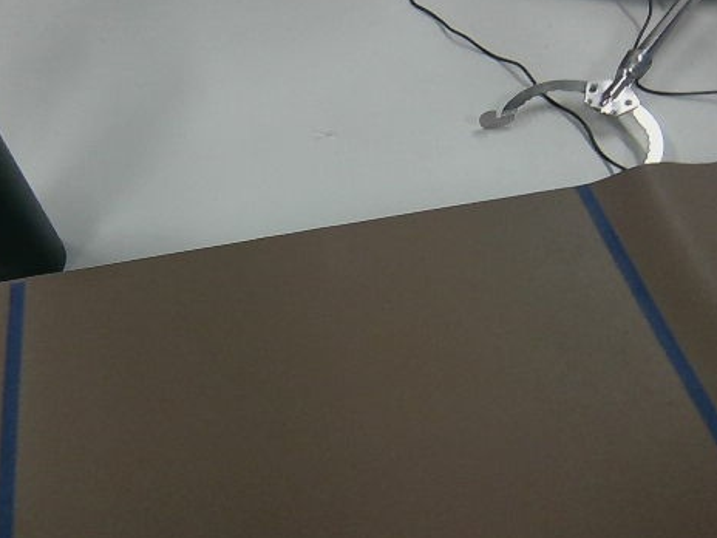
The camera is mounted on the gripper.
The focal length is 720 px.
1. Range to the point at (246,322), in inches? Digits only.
17.9
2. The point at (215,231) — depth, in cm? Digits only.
62.8
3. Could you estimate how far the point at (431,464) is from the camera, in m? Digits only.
0.402
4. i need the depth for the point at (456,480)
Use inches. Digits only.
15.6
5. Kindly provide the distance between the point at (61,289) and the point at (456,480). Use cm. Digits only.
28.0
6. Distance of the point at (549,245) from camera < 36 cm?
Nope.
